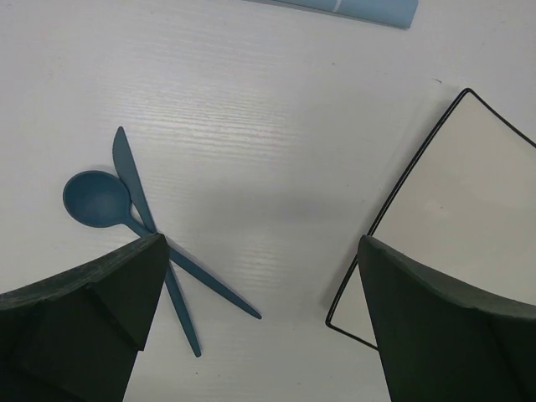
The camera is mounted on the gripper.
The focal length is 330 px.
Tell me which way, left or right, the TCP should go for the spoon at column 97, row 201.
left
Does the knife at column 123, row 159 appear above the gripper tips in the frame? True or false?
true
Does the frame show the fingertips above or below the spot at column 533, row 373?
above
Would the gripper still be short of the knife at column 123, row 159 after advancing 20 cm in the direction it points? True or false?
false
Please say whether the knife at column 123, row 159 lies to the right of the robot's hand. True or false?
false
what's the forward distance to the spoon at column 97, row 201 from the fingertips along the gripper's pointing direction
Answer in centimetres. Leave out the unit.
6.8
